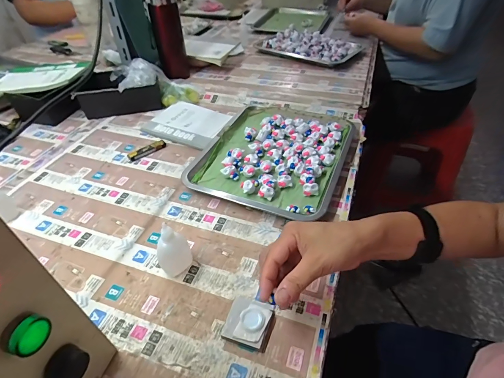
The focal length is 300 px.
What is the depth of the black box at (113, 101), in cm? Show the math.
Edge pixels: (75, 97), (159, 85)
True size ≈ 21.6 cm
Size in pixels = √((159 − 75)² + (97 − 85)²) = 85 px
Depth = focal length × true size ÷ size in pixels = 300 × 21.6 ÷ 85 = 76.2 cm
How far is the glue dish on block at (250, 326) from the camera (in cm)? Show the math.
Edge pixels: (255, 299), (238, 343)
True size ≈ 5.6 cm
Size in pixels = √((255 − 238)² + (343 − 299)²) = 47 px
Depth = focal length × true size ÷ size in pixels = 300 × 5.6 ÷ 47 = 35.7 cm
